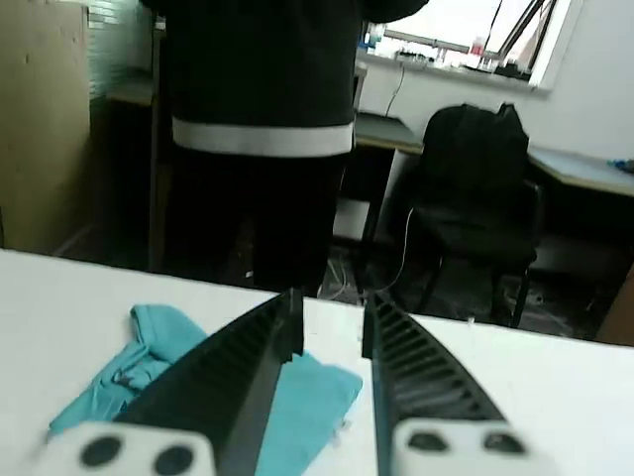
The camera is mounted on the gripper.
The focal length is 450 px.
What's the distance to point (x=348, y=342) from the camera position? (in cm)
49.7 centimeters.
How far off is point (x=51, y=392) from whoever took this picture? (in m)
0.372 meters.
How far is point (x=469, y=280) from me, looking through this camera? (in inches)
85.3 inches.
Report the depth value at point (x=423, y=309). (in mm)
1925 millimeters.
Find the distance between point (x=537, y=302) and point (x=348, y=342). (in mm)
2008 millimeters.
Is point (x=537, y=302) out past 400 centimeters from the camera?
No.
